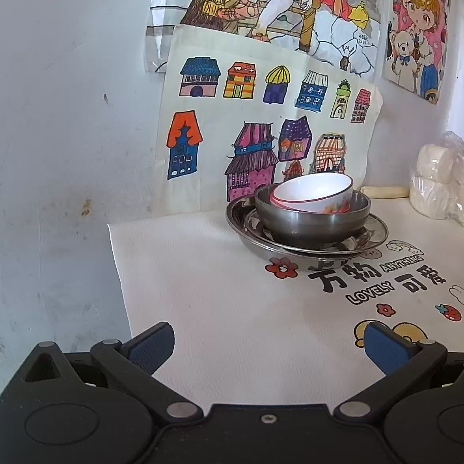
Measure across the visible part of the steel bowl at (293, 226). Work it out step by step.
Real size ≈ 10.9 cm
Edges: (257, 212), (365, 221)
Size in pixels = √((365 - 257)² + (221 - 212)²) = 108 px
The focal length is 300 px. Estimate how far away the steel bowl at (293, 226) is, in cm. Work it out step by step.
Depth = focal length × real size / size in pixels = 300 × 10.9 / 108 = 30.3 cm
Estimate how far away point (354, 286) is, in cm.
28.4
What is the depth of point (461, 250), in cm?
41.1
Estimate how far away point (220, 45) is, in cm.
27.4
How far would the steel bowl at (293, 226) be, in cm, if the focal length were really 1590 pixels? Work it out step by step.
Depth = focal length × real size / size in pixels = 1590 × 10.9 / 108 = 160.5 cm
